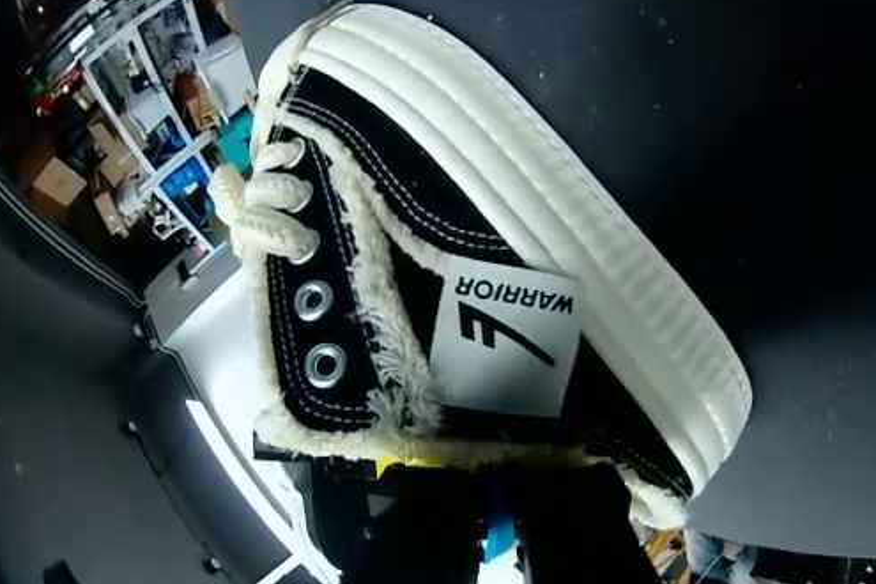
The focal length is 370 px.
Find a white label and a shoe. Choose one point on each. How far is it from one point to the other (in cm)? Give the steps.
White label: at (507, 337), depth ≈ 8.1 cm
Shoe: at (407, 174), depth ≈ 9.4 cm
Difference in the image plane ≈ 4.8 cm
Depth difference = 9.4 − 8.1 = 1.3 cm
Straight-line distance = √(difference in the image plane² + depth difference²) = √(4.8² + 1.3²) = 5.0 cm
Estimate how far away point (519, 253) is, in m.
0.09
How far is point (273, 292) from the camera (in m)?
0.09
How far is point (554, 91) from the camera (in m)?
0.09
